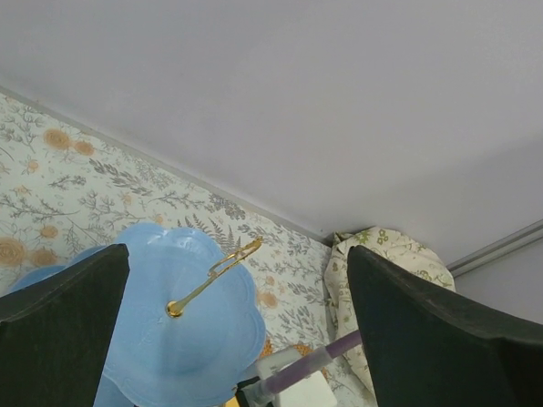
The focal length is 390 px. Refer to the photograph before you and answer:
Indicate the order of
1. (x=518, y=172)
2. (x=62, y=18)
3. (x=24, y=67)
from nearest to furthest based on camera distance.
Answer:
(x=62, y=18) → (x=24, y=67) → (x=518, y=172)

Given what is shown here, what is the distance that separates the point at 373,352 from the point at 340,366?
2.024 feet

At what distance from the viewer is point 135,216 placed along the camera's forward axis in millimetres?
585

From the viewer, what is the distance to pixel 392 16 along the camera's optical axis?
52.3cm

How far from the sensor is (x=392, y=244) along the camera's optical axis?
86.4cm

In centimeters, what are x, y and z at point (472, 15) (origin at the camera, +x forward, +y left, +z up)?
(52.9, -26.3, 24.6)

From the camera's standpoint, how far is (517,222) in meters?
0.880

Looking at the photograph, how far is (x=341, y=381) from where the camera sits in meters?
0.667

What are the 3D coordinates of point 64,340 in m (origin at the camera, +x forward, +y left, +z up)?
(0.093, 0.052, -0.034)

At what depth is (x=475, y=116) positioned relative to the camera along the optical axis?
0.656m

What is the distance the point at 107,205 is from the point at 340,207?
460 millimetres

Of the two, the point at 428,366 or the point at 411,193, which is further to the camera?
the point at 411,193

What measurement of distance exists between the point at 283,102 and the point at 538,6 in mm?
351

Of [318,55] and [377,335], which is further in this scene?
[318,55]

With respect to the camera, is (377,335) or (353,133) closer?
(377,335)

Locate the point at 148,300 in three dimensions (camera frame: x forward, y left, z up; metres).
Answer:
(0.304, 0.098, -0.077)

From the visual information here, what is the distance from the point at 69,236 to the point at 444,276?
2.441ft

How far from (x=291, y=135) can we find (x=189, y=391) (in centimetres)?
47.5

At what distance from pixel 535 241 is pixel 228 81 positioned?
2.481 feet

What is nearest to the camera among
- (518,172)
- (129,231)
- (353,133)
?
(129,231)

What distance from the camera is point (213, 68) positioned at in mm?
568

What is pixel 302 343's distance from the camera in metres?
0.662

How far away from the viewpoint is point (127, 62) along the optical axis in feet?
1.812
